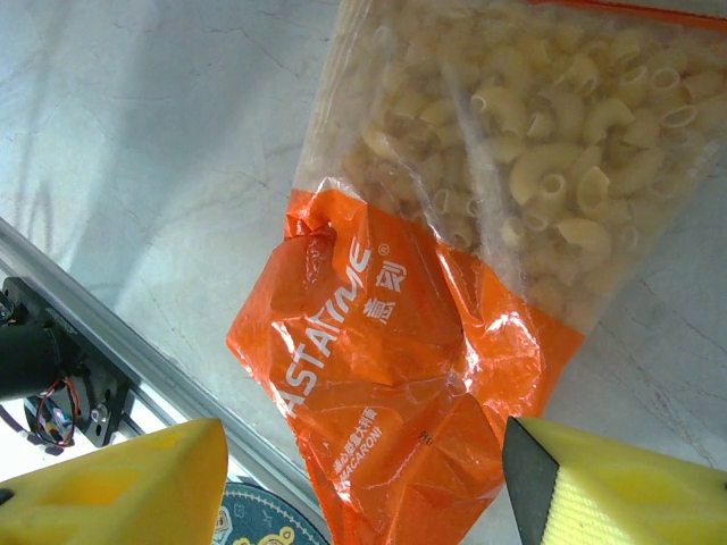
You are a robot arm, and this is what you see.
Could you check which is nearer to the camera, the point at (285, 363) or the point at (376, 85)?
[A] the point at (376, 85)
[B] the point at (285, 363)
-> [A]
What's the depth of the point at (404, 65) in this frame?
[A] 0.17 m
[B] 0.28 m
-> [A]
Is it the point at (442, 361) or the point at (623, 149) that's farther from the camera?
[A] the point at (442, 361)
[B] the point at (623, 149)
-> [A]
